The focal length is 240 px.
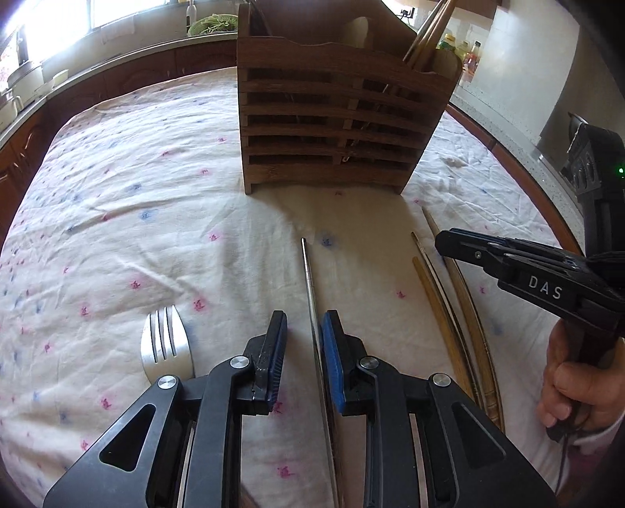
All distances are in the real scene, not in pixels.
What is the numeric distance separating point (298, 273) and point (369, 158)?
108 mm

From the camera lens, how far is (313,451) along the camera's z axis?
0.298 feet

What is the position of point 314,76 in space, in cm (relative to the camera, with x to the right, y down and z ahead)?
(0.8, -10.3, 11.0)

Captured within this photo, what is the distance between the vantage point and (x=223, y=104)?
0.266 metres

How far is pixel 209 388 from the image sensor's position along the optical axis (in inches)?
2.55

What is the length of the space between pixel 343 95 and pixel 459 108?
538 mm

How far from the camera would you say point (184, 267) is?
137 millimetres

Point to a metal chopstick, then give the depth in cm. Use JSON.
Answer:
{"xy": [309, 274], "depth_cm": 14.6}

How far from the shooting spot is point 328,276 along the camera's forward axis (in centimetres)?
14.7

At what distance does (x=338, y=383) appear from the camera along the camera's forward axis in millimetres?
75

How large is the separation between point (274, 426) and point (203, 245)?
0.115 meters

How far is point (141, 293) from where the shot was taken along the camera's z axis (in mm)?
123

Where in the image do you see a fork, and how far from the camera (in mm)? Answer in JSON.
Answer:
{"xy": [166, 344], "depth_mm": 102}

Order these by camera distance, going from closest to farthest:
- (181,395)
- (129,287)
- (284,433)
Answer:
(181,395)
(284,433)
(129,287)

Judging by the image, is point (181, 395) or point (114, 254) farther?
point (114, 254)

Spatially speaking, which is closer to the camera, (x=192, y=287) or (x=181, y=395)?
(x=181, y=395)

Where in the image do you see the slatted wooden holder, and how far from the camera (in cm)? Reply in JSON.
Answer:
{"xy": [336, 117], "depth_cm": 13.6}

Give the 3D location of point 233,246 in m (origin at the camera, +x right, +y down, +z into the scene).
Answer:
(-0.043, -0.006, 0.150)

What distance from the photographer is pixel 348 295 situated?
0.142 m
